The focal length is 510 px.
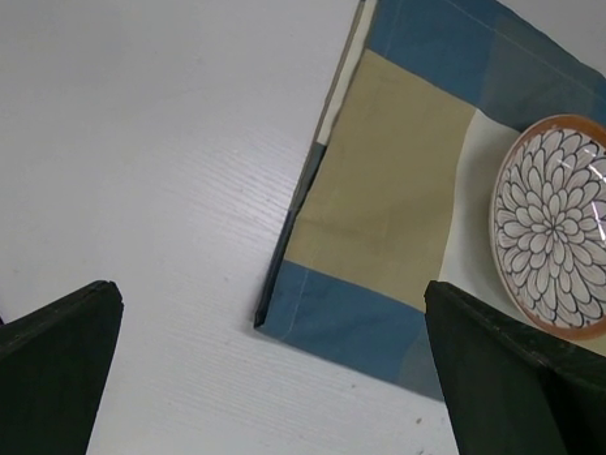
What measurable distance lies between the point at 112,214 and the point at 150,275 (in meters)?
0.049

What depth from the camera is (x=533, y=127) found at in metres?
0.449

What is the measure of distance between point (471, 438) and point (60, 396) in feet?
0.301

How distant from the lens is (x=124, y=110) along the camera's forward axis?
1.157ft

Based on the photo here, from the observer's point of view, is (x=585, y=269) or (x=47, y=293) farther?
(x=585, y=269)

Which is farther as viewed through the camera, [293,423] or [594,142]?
[594,142]

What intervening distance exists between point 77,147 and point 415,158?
0.266 meters

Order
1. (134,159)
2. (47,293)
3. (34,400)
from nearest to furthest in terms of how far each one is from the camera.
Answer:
(34,400), (47,293), (134,159)

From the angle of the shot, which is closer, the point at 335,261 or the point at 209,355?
the point at 209,355

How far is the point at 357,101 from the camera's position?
1.384ft

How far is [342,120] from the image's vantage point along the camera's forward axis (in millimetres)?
415

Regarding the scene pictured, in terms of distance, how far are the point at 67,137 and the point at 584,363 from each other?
33.5 centimetres

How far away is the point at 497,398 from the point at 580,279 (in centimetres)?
45.9

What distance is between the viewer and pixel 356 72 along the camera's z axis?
1.392ft

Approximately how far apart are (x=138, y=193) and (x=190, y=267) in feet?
0.208

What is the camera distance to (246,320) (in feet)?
1.231

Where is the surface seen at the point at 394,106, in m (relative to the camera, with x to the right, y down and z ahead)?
(0.077, -0.102, 0.434)

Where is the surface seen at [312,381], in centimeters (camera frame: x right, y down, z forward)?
(0.7, 11.8, 39.1)

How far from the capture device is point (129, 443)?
1.107ft

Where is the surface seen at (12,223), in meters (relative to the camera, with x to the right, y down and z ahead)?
(-0.186, -0.003, 0.320)

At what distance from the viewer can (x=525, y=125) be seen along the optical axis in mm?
491

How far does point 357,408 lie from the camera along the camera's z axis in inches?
15.92

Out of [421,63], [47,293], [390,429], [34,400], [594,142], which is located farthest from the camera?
[594,142]
